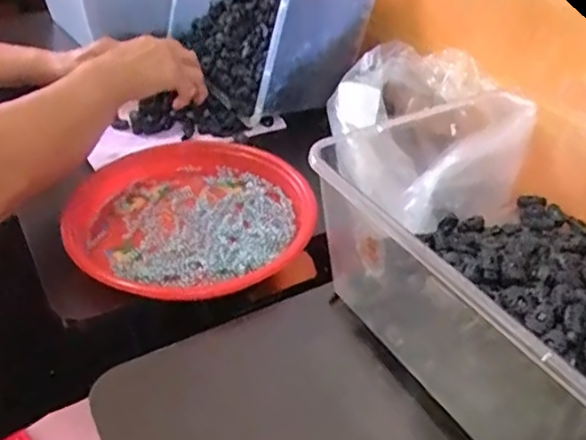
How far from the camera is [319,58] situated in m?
0.768

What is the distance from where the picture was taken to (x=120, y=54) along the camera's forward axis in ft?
2.430

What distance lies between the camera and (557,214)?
23.77 inches

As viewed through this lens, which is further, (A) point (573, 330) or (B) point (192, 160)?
(B) point (192, 160)

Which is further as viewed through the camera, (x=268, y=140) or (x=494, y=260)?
(x=268, y=140)

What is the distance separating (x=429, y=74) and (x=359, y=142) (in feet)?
0.399

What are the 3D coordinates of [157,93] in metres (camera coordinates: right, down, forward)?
(-0.180, -0.169, 0.792)

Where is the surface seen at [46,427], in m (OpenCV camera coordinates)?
(-0.575, 0.482, 1.379)

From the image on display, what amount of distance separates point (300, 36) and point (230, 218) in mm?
261

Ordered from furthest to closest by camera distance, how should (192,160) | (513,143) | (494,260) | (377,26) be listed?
1. (377,26)
2. (192,160)
3. (513,143)
4. (494,260)

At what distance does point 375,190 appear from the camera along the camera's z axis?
0.609 metres

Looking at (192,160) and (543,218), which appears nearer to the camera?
(543,218)

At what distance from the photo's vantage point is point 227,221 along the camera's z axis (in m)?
0.603

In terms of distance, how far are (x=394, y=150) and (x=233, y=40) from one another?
35.9 centimetres

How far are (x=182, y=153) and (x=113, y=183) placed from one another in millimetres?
95

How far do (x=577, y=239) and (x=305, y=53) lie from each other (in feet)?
1.256

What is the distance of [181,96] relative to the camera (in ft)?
2.578

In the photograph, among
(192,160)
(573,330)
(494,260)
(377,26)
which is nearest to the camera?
(573,330)

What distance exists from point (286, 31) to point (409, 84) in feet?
0.516

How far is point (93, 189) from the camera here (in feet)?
2.066

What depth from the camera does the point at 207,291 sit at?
0.515 metres

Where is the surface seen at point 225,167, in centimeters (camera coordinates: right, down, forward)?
(-7.8, -6.1, 68.7)

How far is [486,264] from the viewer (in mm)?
476
